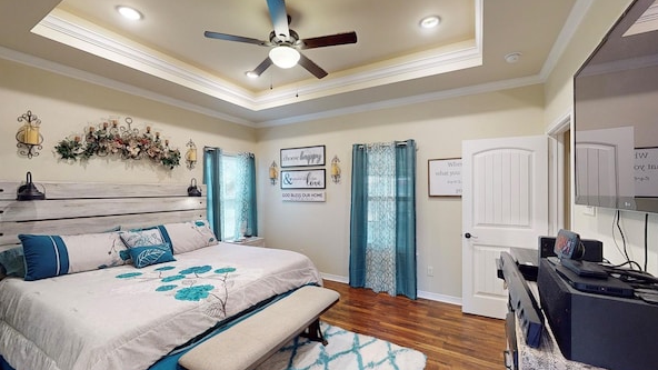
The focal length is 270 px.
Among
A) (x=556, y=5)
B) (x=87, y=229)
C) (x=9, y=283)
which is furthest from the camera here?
(x=87, y=229)

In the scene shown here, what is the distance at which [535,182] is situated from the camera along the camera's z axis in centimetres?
263

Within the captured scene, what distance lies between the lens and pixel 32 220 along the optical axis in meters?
2.45

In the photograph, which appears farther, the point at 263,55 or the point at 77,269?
the point at 263,55

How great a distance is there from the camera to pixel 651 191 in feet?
2.89

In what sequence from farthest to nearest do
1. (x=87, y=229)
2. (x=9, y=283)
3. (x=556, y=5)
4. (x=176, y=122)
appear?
(x=176, y=122) > (x=87, y=229) > (x=9, y=283) > (x=556, y=5)

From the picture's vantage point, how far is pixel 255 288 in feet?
7.02

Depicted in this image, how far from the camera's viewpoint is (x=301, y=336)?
98.6 inches

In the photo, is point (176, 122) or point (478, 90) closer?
point (478, 90)

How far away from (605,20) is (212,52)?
125 inches

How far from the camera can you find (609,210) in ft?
4.64

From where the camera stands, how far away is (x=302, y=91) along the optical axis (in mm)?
3622

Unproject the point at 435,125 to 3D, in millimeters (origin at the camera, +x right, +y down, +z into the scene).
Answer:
(1344, -752, 3346)

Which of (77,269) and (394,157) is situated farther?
(394,157)

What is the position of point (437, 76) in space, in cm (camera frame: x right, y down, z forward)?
(116, -115, 283)

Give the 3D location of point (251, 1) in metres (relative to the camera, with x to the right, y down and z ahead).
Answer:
(-0.60, -1.45, 2.15)

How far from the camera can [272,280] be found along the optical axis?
2326mm

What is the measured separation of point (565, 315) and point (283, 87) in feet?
12.3

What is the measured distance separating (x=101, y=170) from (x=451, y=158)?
3.97 meters

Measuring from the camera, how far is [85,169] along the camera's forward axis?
9.37 feet

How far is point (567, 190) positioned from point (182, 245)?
13.4ft

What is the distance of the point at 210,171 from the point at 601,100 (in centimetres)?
408

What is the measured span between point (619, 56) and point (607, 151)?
1.27ft
